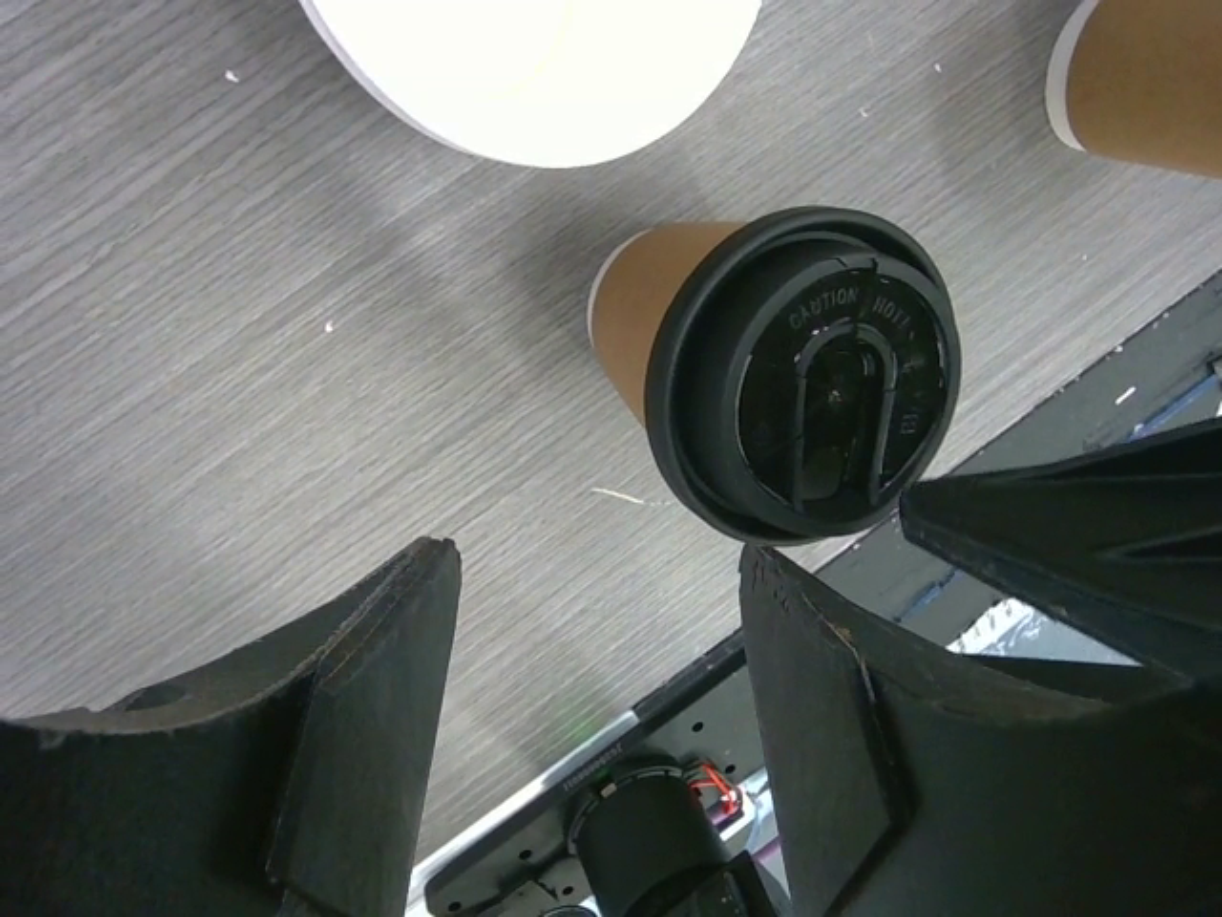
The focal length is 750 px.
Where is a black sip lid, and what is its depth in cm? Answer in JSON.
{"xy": [804, 381], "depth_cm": 17.6}
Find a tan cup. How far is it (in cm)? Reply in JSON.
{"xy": [1135, 71], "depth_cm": 25.0}
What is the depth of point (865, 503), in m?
0.193
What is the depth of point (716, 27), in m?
0.146
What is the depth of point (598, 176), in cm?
24.9
